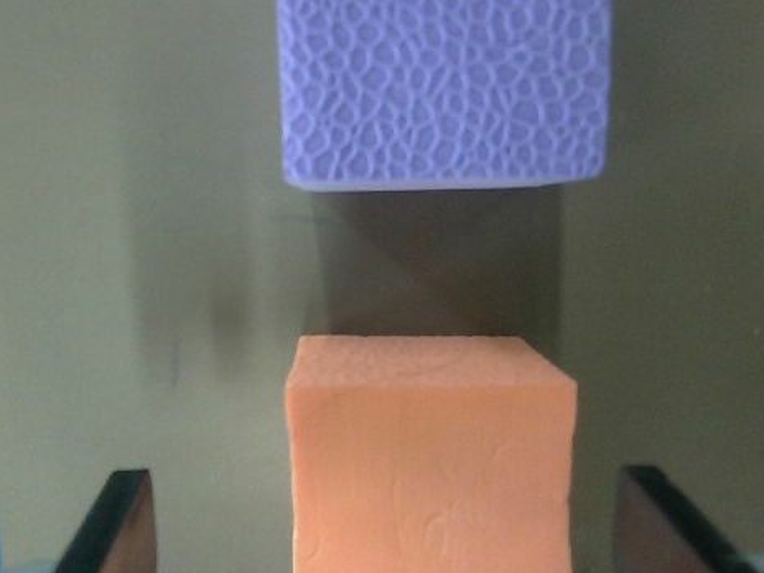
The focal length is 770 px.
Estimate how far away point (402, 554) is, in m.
0.154
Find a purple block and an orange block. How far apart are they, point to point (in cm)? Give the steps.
Purple block: at (443, 30), depth ~ 13.5 cm
Orange block: at (430, 442), depth ~ 15.1 cm
Offset in the image plane ~ 7.5 cm
Depth offset = 15.1 - 13.5 = 1.6 cm
Distance = sqrt(offset in the image plane**2 + depth offset**2) = sqrt(7.5**2 + 1.6**2) = 7.7 cm
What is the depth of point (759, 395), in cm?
20.3
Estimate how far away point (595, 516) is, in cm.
20.9
